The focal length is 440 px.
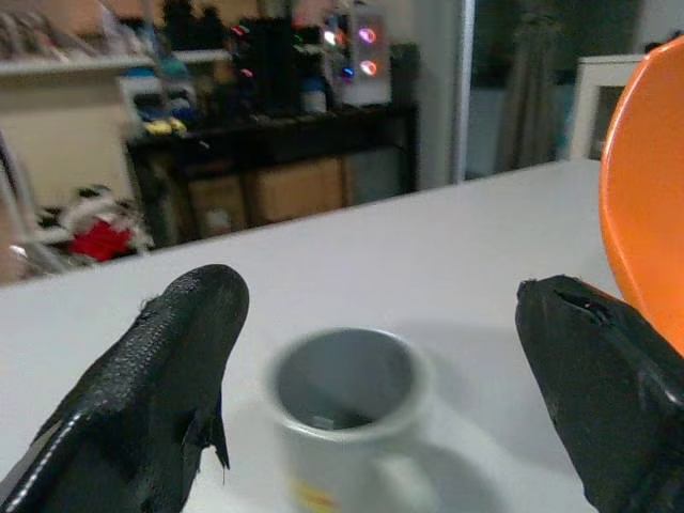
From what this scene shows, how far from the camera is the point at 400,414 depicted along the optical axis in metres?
0.195

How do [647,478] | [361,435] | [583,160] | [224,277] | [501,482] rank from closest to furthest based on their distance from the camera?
[647,478] < [224,277] < [361,435] < [501,482] < [583,160]

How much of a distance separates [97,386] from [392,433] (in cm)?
14.8

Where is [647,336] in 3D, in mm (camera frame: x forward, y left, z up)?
(68, -47, -12)

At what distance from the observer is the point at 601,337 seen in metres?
0.071

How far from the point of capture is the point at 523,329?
10.0 cm

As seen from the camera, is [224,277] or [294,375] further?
[294,375]

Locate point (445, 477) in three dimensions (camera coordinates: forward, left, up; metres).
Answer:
(0.245, -0.055, -0.123)

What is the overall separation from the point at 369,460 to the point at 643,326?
14.0 centimetres

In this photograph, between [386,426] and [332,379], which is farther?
[332,379]

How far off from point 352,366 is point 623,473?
0.182 meters

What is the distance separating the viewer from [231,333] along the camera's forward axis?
9.3 centimetres

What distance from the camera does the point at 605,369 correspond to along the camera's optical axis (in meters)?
0.070

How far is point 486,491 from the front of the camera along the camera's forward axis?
0.236 meters

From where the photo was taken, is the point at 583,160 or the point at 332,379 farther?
the point at 583,160

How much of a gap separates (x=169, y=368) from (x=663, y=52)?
0.234 meters

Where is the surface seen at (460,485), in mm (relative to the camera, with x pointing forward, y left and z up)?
(240, -62, -125)

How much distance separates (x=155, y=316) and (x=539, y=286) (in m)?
0.076

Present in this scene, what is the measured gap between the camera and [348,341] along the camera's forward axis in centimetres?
24.0

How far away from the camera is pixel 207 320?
7.9 cm

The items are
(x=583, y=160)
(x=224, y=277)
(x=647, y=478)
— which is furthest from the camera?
(x=583, y=160)

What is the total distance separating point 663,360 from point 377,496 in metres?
0.161

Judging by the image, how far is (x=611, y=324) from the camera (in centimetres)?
7.2
